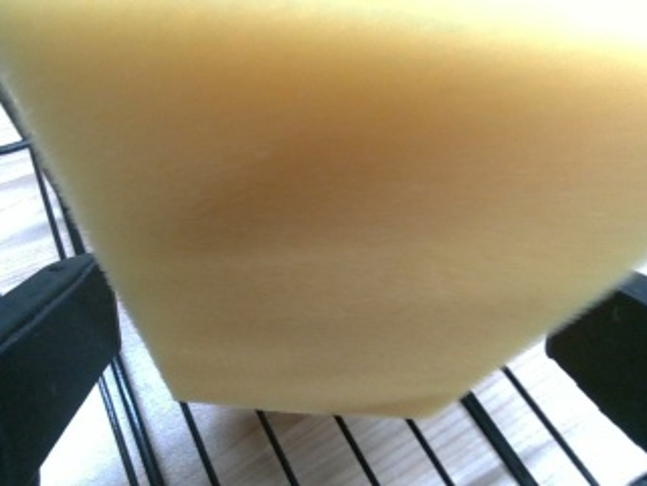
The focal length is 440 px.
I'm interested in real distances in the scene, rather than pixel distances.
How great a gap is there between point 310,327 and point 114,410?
11.5 cm

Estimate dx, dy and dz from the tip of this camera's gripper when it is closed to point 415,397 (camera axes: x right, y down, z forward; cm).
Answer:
(1.9, 2.6, -1.8)

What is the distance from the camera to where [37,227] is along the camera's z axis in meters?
0.18

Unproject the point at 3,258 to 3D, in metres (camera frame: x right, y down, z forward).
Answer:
(-0.130, 0.006, 0.167)

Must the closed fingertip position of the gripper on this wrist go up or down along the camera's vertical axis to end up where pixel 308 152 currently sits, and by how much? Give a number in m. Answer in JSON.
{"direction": "up", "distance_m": 0.016}

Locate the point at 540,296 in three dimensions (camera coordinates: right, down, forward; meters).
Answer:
(0.030, 0.008, 0.064)

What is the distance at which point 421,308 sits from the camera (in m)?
0.07

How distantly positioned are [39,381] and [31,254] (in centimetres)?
13.4

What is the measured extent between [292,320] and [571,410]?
0.491 feet

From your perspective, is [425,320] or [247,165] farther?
[425,320]

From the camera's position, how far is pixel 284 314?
60 millimetres

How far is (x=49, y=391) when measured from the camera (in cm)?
6.4

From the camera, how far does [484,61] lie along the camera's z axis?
3.6 cm

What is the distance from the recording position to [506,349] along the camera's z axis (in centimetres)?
7.5

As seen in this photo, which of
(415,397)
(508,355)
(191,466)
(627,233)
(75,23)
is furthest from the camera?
(191,466)

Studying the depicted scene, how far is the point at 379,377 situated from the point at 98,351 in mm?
53

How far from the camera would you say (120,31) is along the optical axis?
3.3 cm

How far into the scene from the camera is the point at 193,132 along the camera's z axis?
0.04 m

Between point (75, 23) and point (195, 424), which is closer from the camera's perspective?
point (75, 23)

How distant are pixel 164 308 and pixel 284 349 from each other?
21 mm

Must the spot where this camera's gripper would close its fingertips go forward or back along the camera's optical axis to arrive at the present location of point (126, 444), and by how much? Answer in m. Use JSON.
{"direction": "forward", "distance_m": 0.025}

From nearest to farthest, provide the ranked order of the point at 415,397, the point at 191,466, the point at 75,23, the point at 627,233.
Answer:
the point at 75,23
the point at 627,233
the point at 415,397
the point at 191,466

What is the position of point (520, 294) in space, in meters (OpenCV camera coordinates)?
(0.027, 0.007, 0.064)

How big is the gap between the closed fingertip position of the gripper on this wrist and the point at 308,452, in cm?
7.1

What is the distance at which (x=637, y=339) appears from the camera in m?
0.07

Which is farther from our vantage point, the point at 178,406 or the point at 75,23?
the point at 178,406
